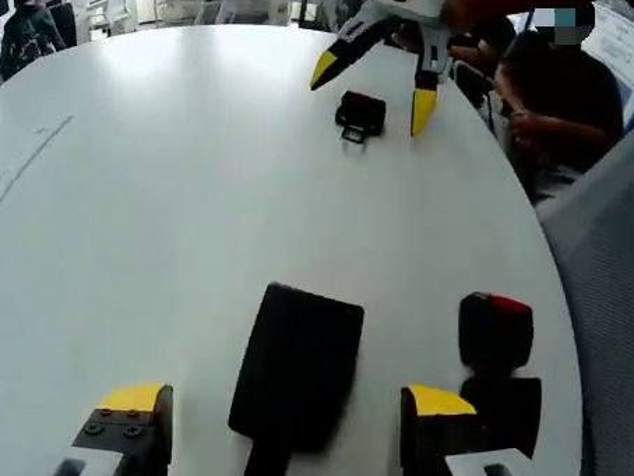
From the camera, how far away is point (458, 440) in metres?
0.065

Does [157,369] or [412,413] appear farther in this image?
[157,369]

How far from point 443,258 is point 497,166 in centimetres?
20.2

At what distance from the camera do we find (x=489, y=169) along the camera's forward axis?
1.013 feet

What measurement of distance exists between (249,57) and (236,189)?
0.318m

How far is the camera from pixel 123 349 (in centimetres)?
13.2

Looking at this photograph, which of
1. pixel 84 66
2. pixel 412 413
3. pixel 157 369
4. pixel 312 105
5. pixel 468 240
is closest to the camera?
pixel 412 413

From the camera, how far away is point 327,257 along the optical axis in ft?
0.637

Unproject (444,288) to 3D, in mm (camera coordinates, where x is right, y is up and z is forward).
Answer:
(92, -35, 197)

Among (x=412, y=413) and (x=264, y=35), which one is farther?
(x=264, y=35)

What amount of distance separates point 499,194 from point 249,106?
0.290 metres

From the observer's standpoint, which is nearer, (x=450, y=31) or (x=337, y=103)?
(x=450, y=31)

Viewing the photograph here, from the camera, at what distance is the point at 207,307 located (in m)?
0.158

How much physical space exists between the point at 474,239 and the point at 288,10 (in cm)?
301.3

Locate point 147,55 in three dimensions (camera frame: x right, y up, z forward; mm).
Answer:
(-299, 344, 402)

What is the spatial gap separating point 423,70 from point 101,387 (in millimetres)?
360

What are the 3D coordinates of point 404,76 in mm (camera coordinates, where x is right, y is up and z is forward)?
(161, 283, 451)

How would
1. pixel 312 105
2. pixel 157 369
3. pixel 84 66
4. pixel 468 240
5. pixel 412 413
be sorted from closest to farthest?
pixel 412 413
pixel 157 369
pixel 468 240
pixel 312 105
pixel 84 66

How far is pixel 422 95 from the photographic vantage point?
0.858ft

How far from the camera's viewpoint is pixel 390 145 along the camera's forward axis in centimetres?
28.7

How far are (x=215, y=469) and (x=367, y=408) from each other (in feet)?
0.286

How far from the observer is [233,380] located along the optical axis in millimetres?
138

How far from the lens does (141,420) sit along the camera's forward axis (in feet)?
0.223
